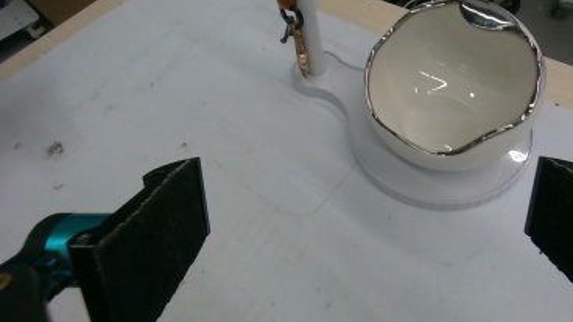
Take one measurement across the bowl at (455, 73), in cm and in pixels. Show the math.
True size: about 12.3 cm
Edges: (366, 84), (544, 84)
Apparent size = 544 - 366 = 178 px
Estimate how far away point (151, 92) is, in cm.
40.8
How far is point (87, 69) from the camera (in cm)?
44.6
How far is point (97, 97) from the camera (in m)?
0.415
